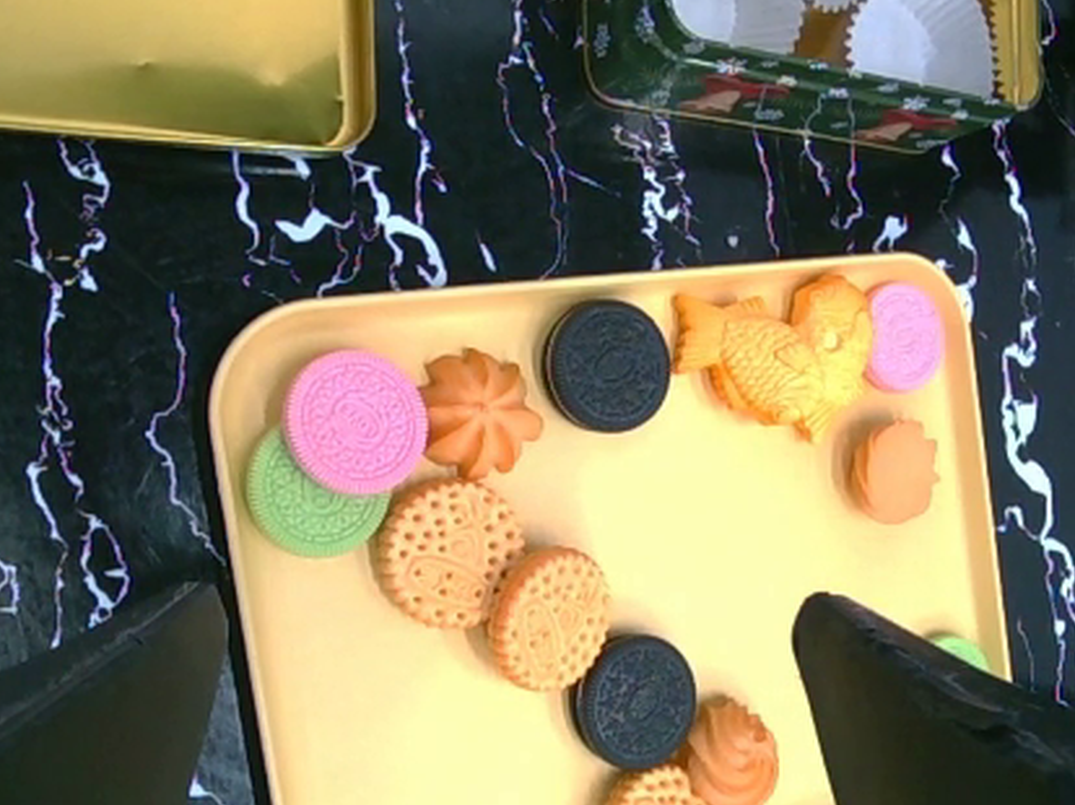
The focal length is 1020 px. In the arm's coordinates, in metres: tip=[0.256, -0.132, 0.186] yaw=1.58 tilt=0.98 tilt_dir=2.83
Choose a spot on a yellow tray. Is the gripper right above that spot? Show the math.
Yellow tray: pixel (434, 790)
Spot straight below the gripper: (270, 565)
Error right in the image ≈ 0.054 m
Error up in the image ≈ -0.073 m
Image right, in the arm's axes = (cos(yaw), sin(yaw)) = (cos(1.58), sin(1.58)) = (-0.009, 1.000)
Image up, in the arm's axes = (-sin(yaw), cos(yaw)) = (-1.000, -0.009)
Move = error right * image right + error up * image up = 0.054 * (-0.009, 1.000) + (-0.073) * (-1.000, -0.009) = (0.073, 0.055) m
Target = tip + move = (0.256, -0.132) + (0.073, 0.055) = (0.329, -0.077) m
Length of the move = sqrt(0.073^2 + 0.055^2) = 0.091 m
Lined up (within 0.02 m)? 0.091 >= 0.02, so no
